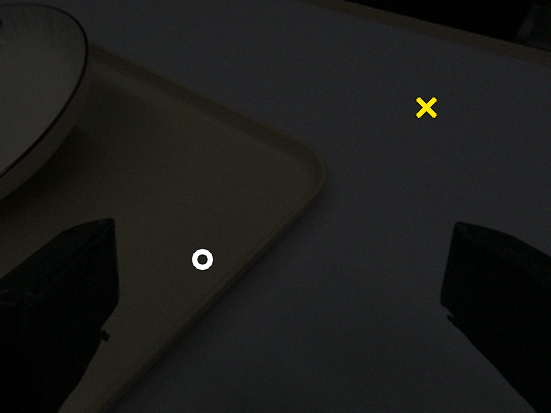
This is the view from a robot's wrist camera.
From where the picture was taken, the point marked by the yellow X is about 305 mm away.
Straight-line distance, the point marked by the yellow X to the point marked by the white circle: 219 mm.
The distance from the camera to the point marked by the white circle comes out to 192 mm.
